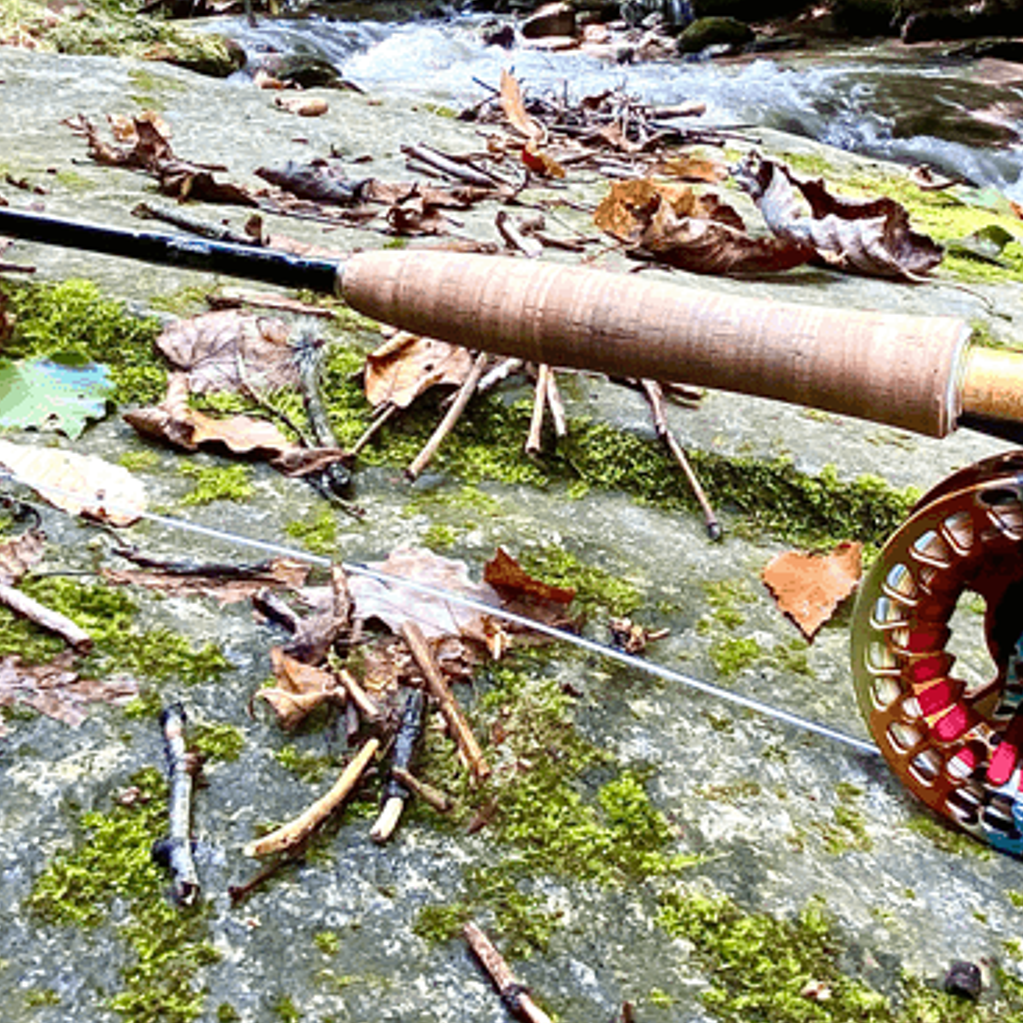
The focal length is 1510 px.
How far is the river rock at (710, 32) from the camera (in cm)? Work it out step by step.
Edges: (676, 40), (751, 30)
Actual span ≈ 14.0 cm
Span in the image = √((751 - 676)² + (40 - 30)²) = 76 px
Depth = focal length · actual span / span in the image = 1510 · 14.0 / 76 = 278.2 cm
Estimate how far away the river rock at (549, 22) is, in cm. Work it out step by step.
Edges: (520, 28), (577, 26)
Actual span ≈ 10.9 cm
Span in the image = √((577 - 520)² + (28 - 26)²) = 57 px
Depth = focal length · actual span / span in the image = 1510 · 10.9 / 57 = 288.8 cm
